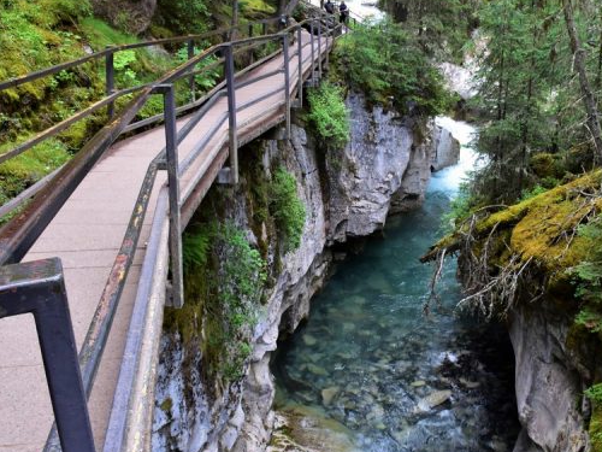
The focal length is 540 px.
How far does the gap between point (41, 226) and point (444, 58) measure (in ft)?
60.5

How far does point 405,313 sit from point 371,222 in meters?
3.95

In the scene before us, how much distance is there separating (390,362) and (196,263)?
26.2 ft

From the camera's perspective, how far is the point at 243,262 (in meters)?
8.09

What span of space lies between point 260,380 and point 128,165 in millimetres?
4922

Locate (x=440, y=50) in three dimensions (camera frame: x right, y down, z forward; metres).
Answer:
(4.83, -6.10, 17.96)

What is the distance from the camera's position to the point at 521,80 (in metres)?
13.4

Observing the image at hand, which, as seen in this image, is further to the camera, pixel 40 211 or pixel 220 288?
pixel 220 288

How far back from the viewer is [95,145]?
2807 mm

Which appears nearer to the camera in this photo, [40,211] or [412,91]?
[40,211]

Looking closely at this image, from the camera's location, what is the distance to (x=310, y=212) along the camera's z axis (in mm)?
13969

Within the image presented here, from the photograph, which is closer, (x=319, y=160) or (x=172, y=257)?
(x=172, y=257)

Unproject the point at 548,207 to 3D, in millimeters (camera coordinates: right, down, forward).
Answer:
(4951, -359, 10214)

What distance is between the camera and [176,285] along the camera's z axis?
4578 mm

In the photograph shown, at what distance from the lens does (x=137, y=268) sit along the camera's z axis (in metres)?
4.16

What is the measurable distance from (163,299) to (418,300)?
516 inches

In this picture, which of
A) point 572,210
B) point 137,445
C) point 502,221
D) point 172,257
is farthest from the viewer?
point 502,221

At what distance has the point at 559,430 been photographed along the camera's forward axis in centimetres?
826

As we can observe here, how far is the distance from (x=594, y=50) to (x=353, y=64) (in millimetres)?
7041

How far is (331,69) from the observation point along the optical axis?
16.4 m

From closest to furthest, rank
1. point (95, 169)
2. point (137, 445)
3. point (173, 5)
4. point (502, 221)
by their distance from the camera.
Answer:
point (137, 445)
point (95, 169)
point (502, 221)
point (173, 5)

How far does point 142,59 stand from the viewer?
11.5 meters

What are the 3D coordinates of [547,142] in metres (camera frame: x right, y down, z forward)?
(6.51, -2.20, 13.46)
